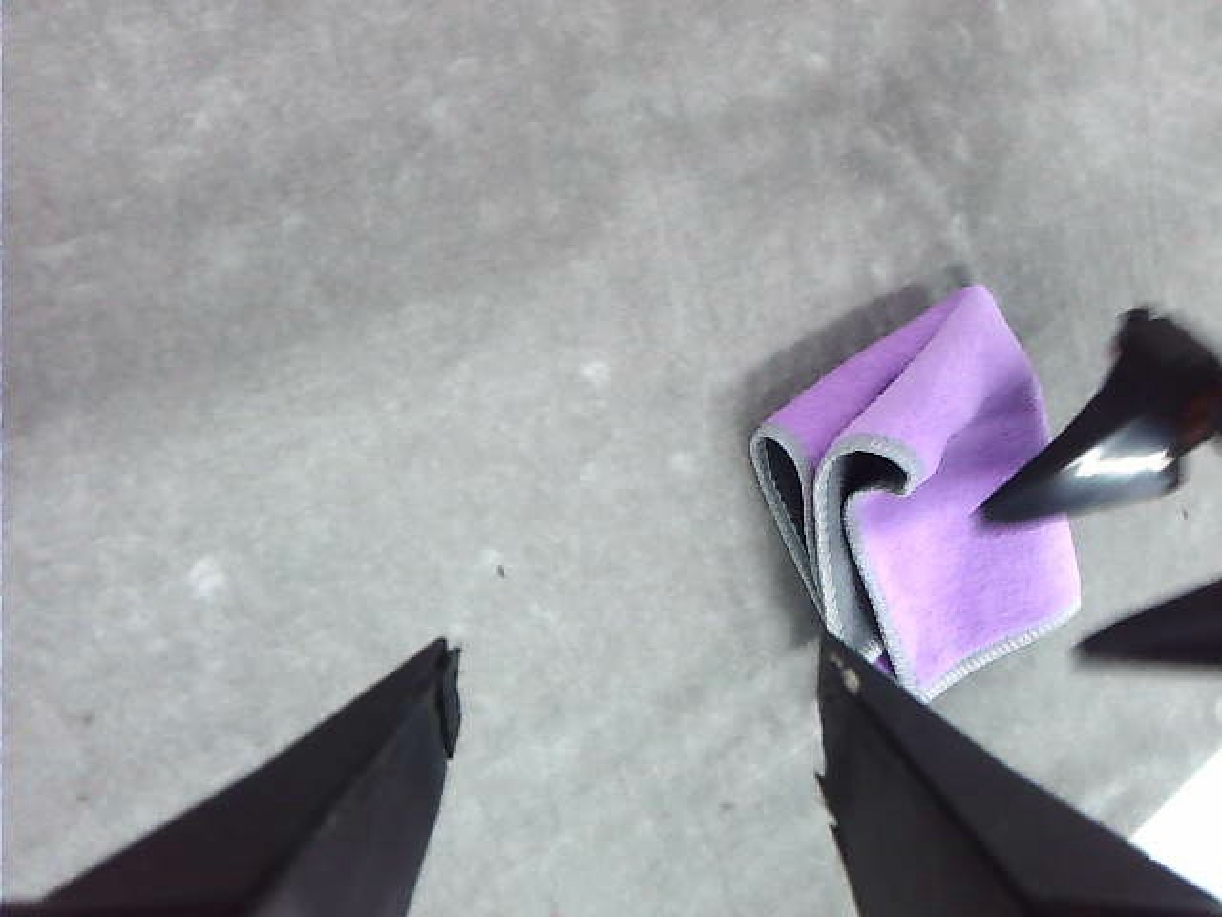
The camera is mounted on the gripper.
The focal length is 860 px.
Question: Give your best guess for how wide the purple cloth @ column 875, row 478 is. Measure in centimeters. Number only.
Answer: 10.8

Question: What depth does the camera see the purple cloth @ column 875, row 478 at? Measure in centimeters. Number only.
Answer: 29.1

